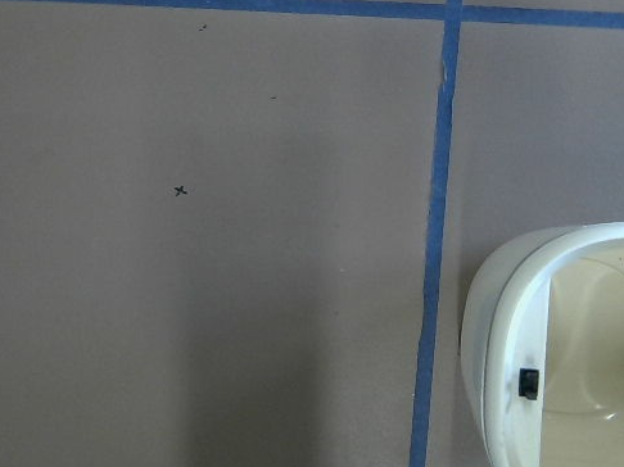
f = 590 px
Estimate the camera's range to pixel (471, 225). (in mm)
370 mm.
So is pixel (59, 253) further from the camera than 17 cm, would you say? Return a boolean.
True
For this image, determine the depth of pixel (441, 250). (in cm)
37.2 cm.
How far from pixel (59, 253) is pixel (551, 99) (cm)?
33.4 cm.
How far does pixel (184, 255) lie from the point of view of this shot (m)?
0.393 m.
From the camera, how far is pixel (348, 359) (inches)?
15.0 in.
